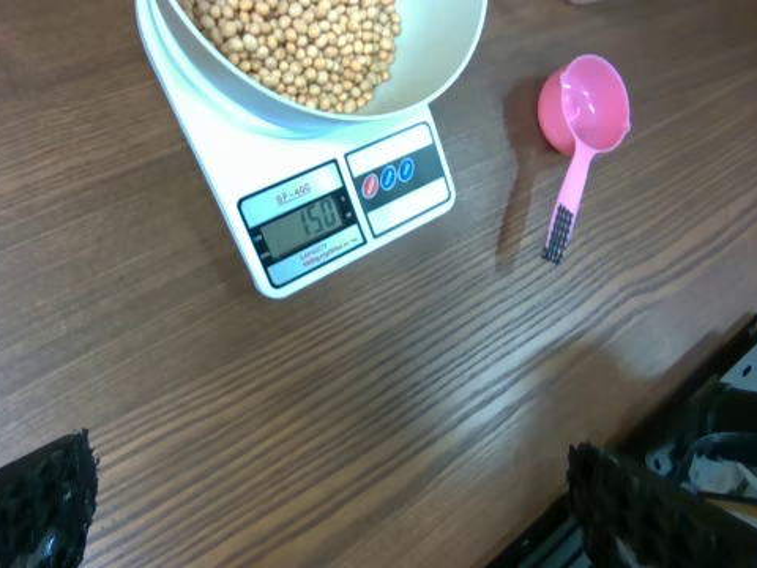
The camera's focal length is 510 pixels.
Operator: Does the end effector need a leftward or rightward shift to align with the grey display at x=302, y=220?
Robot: left
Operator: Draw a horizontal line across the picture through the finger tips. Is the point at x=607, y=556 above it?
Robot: no
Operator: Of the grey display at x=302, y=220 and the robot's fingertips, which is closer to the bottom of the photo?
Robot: the robot's fingertips
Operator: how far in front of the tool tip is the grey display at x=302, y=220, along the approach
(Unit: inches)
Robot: approximately 8.4 inches
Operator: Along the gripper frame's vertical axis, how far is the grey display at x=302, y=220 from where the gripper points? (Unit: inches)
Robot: down 1.0 inches
